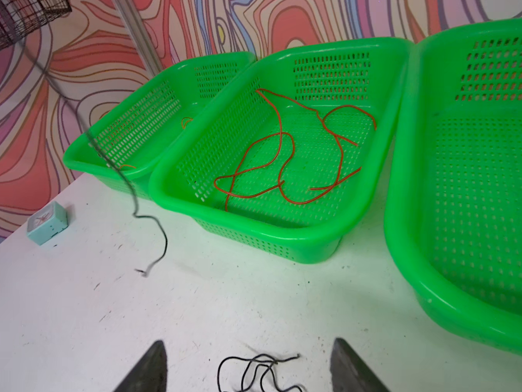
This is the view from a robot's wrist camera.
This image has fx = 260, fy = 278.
1. would 40 cm of forward travel leave the gripper short of the perforated green plastic basket at <506, 214>
No
2. Could you work out how far sideways the hand has to go to line up with the perforated green plastic basket at <506, 214>? Use a full sentence.
Centering the tool tip on the perforated green plastic basket at <506, 214> calls for a sideways translation of 26.7 cm right.
